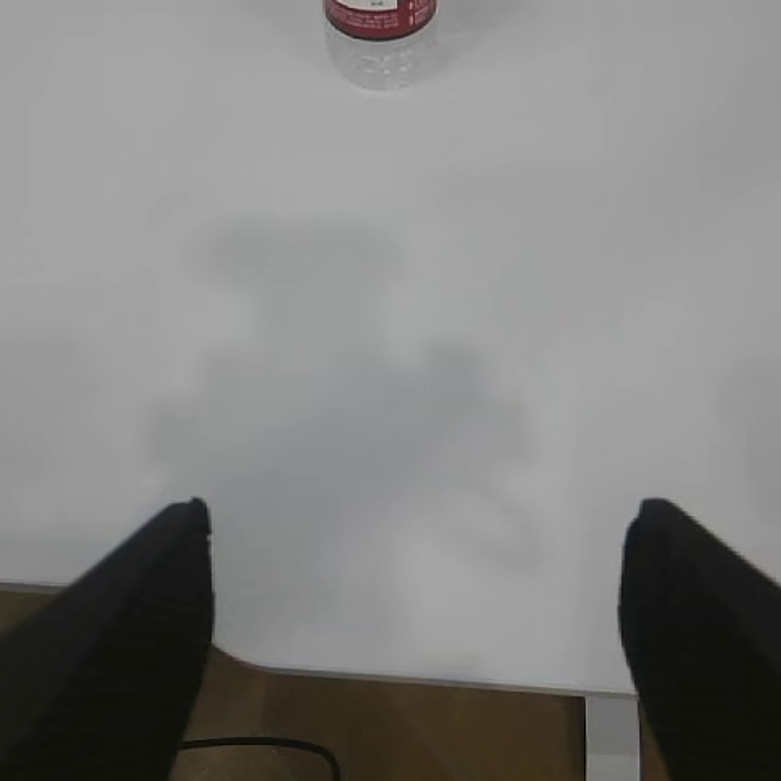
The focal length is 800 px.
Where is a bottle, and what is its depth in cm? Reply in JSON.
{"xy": [384, 47], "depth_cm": 42.9}
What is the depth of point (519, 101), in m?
0.450
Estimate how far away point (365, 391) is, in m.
0.364
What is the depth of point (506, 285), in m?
0.391
